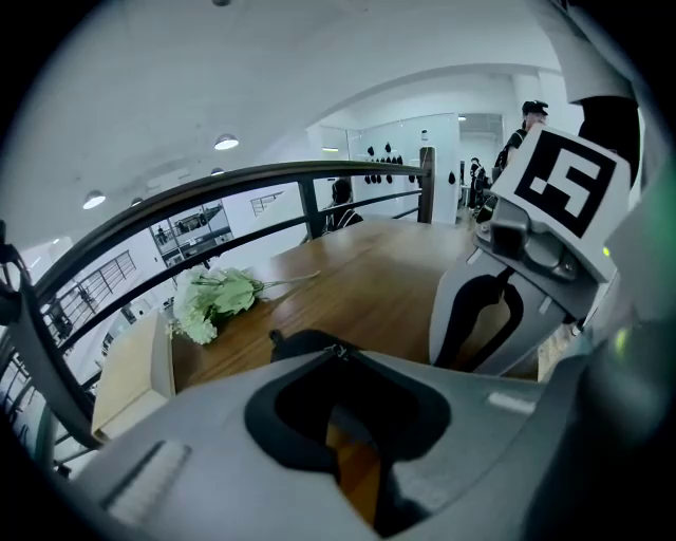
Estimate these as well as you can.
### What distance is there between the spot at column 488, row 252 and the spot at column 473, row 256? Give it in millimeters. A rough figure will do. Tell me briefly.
Straight line: 13 millimetres.

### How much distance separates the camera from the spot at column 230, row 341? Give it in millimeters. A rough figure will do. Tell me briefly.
The spot at column 230, row 341 sits about 202 millimetres away.

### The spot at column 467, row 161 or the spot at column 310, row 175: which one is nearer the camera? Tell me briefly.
the spot at column 310, row 175

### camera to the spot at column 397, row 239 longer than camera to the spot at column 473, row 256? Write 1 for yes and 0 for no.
1

